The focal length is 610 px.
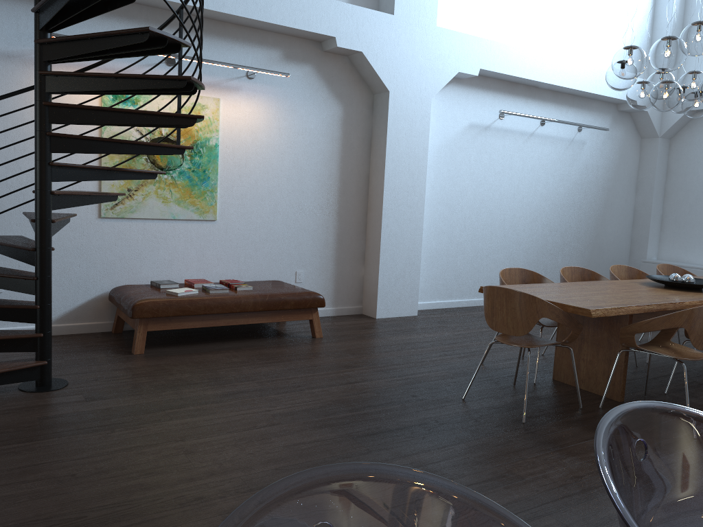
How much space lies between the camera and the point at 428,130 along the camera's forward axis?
7045 millimetres

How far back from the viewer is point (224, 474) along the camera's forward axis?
2.94m

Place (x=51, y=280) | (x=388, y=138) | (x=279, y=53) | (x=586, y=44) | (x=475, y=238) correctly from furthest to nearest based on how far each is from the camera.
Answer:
(x=586, y=44)
(x=475, y=238)
(x=388, y=138)
(x=279, y=53)
(x=51, y=280)

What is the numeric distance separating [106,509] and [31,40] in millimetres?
4163

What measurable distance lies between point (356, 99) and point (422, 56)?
2.95ft

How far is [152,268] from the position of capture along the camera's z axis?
5.84m

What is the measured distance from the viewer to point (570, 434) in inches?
146

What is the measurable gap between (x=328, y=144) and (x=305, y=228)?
0.97 meters

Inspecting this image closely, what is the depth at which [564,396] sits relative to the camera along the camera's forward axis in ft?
14.6

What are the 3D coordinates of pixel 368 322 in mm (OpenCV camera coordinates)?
(186, 650, 6743)

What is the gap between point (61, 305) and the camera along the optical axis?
17.9 ft

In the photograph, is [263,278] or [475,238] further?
[475,238]

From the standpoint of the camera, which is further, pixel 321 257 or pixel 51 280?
pixel 321 257

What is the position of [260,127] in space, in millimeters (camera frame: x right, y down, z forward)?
(-934, -1392, 6252)

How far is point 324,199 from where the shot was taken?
6.76m

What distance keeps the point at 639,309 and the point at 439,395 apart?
4.80ft

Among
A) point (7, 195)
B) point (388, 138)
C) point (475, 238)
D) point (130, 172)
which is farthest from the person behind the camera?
point (475, 238)

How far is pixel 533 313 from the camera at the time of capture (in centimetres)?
388

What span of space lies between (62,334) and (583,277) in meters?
4.83

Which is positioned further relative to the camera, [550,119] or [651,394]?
[550,119]

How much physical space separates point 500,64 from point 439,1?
1.06 m

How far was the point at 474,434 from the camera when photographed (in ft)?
11.9

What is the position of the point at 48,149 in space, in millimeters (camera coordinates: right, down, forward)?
(-1938, -731, 3893)
